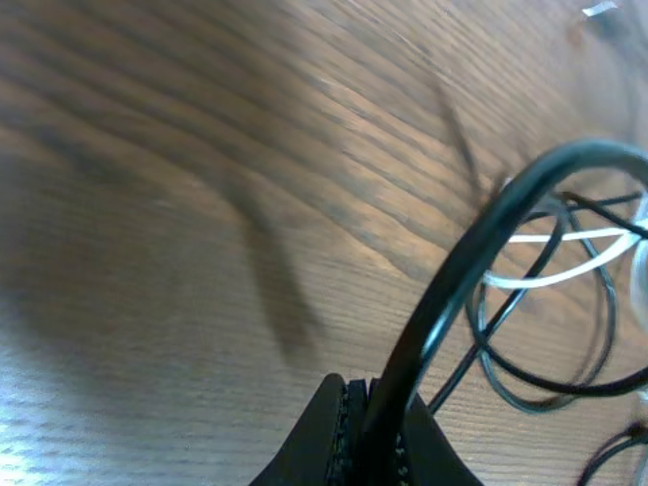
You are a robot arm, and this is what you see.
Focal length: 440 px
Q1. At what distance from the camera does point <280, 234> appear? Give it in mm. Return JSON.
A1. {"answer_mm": 181}

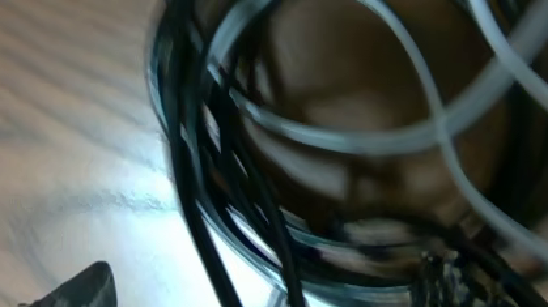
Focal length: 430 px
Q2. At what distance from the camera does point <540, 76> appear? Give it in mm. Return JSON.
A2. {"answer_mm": 123}

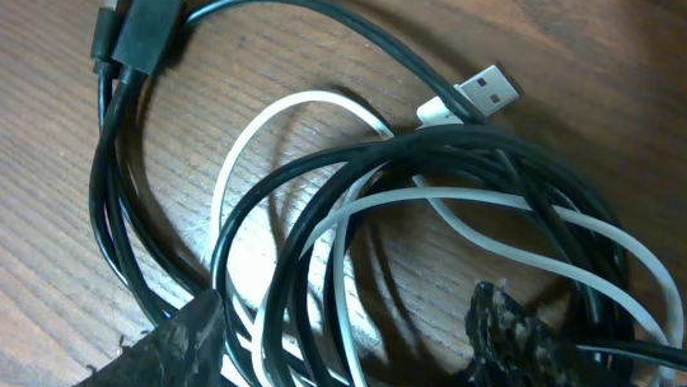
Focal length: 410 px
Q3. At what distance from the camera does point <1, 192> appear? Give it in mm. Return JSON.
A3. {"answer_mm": 166}

